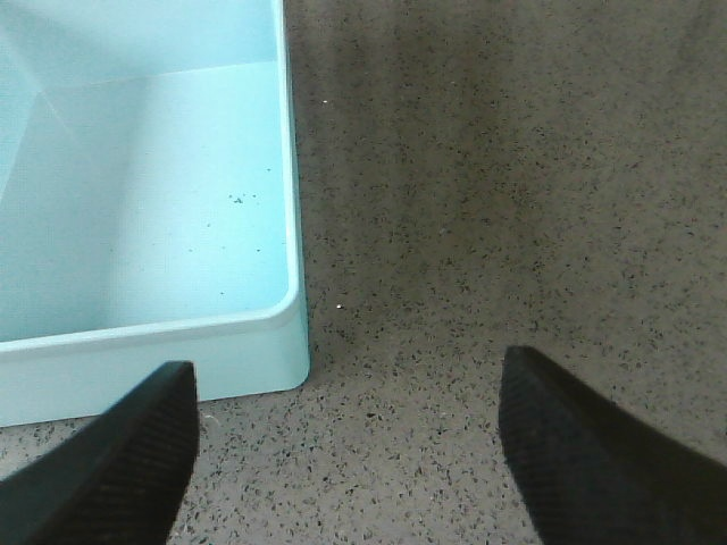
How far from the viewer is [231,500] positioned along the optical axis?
0.28 meters

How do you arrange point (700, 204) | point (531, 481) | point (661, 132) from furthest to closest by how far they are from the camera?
point (661, 132), point (700, 204), point (531, 481)

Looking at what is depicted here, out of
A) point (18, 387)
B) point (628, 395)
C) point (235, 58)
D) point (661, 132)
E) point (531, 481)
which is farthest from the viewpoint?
point (235, 58)

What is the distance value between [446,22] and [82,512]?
1.658 ft

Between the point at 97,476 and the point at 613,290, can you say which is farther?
the point at 613,290

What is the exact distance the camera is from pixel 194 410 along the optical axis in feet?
0.35

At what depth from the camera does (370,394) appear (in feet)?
1.01

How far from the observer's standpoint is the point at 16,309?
0.35m

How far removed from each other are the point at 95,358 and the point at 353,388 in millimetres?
134

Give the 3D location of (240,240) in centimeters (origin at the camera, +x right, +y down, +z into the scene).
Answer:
(-8.3, -0.5, 37.3)

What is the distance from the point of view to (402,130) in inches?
16.85

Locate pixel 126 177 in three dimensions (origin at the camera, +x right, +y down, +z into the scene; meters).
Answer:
(-0.176, -0.051, 0.414)

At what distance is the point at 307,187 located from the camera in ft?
1.31

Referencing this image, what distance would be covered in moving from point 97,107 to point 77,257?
15.3cm

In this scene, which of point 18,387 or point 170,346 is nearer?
point 170,346

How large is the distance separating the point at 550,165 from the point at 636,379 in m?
0.16

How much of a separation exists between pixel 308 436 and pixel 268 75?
0.30 m

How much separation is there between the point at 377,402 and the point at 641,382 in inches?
5.63

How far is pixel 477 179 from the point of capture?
1.292ft

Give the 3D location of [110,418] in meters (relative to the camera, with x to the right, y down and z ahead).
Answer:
(-0.038, 0.026, 0.085)

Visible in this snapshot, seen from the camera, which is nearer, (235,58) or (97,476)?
(97,476)

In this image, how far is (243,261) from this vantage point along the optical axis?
0.36 m

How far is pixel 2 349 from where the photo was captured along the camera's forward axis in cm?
22.3
